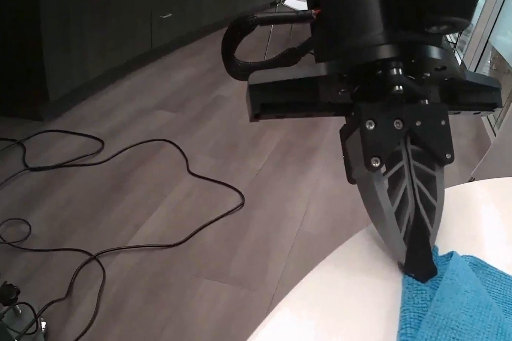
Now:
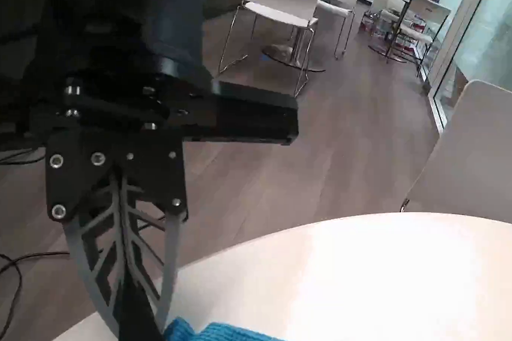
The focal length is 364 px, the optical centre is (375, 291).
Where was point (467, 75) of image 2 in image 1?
[505, 55]
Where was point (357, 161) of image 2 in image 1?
hidden
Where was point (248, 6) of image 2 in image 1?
[287, 3]
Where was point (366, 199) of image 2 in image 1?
hidden
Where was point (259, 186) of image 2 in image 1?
[315, 177]
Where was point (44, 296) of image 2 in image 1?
[128, 287]
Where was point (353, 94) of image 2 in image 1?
hidden
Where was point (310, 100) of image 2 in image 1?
hidden
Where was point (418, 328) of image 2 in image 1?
out of view
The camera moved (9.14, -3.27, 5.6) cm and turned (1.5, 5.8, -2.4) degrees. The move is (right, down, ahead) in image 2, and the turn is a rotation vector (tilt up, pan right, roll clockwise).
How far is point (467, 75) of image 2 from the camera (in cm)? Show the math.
In image 1: (505, 55)
Lens distortion: too large to triangulate
Depth by eye ~ 297.2 cm
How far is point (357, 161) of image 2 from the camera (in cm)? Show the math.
In image 1: hidden, so can't triangulate
Depth by eye ~ 211.4 cm
